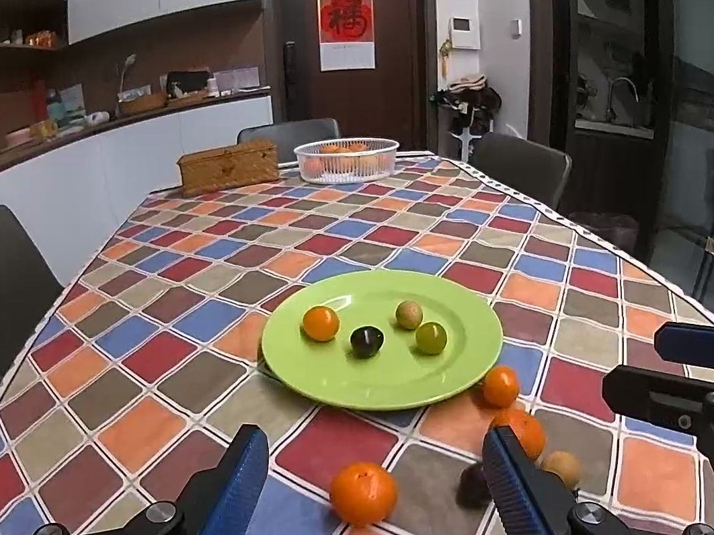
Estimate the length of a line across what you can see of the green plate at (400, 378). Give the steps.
Real size: about 21.6 cm
Opposite edges: (261, 340), (501, 340)
Size in pixels = 501 - 261 = 240 px
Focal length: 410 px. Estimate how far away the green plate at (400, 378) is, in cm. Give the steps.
Distance from the camera = focal length * real size / size in pixels = 410 * 21.6 / 240 = 36.9 cm
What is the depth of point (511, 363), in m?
0.357
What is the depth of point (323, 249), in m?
0.585
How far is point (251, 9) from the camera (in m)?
1.584
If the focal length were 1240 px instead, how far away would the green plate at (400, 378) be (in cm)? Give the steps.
Distance from the camera = focal length * real size / size in pixels = 1240 * 21.6 / 240 = 111.6 cm
